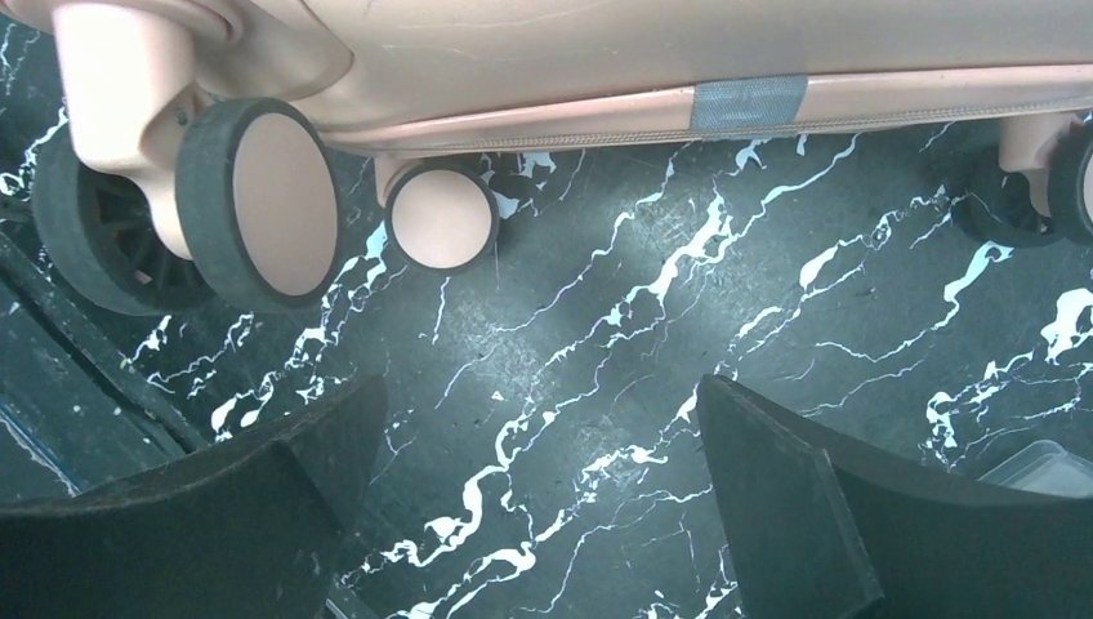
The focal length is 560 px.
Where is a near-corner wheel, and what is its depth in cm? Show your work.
Position in the image: (1007, 222)
Edge pixels: (976, 170), (1026, 246)
Size in pixels = √((1026 - 976)² + (246 - 170)²) = 91 px
Real size ≈ 4.5 cm
Distance = focal length × real size / size in pixels = 560 × 4.5 / 91 = 27.7 cm
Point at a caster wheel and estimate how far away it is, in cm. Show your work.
Position in the image: (255, 192)
Edge pixels: (245, 99), (272, 311)
Size in pixels = √((272 - 245)² + (311 - 99)²) = 214 px
Real size ≈ 4.9 cm
Distance = focal length × real size / size in pixels = 560 × 4.9 / 214 = 12.8 cm
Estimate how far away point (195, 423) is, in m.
0.355
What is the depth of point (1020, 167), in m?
0.244
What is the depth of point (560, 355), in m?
0.319
